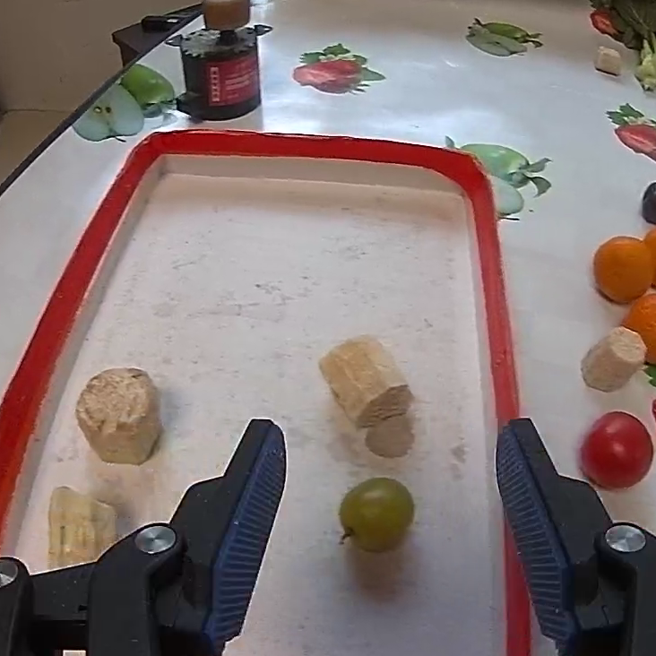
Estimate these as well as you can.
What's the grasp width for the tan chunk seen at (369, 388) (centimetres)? 2.8 centimetres
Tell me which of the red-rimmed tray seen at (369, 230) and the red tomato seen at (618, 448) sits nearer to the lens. The red tomato
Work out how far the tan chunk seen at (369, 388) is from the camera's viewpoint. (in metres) 0.213 metres
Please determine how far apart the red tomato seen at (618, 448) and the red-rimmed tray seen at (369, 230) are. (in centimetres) 17.4 centimetres
